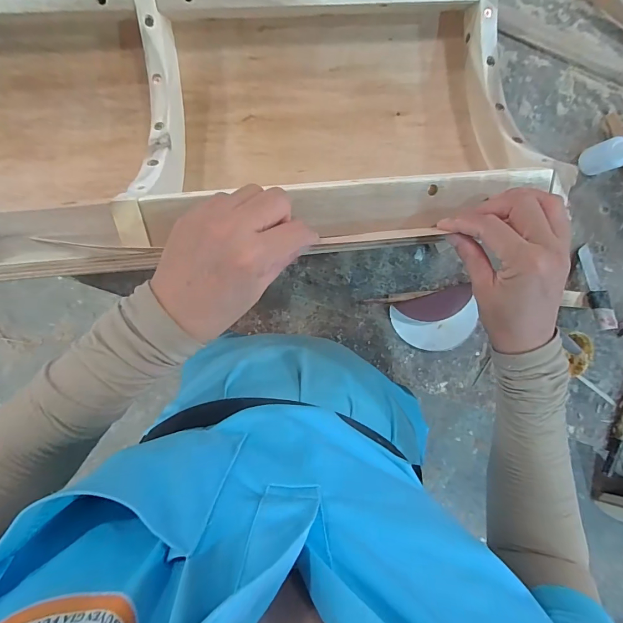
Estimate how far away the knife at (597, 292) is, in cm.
46.7
